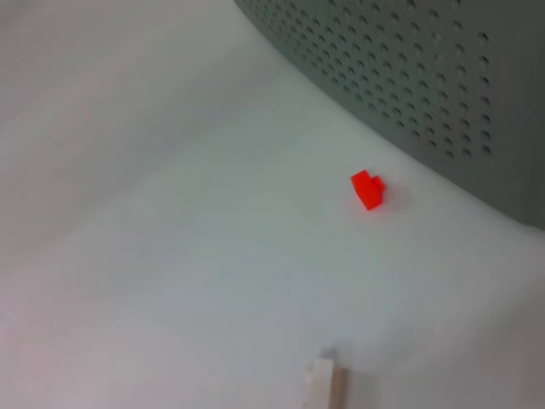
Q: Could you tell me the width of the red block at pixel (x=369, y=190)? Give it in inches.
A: 0.7
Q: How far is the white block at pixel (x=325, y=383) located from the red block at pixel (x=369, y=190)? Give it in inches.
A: 4.1
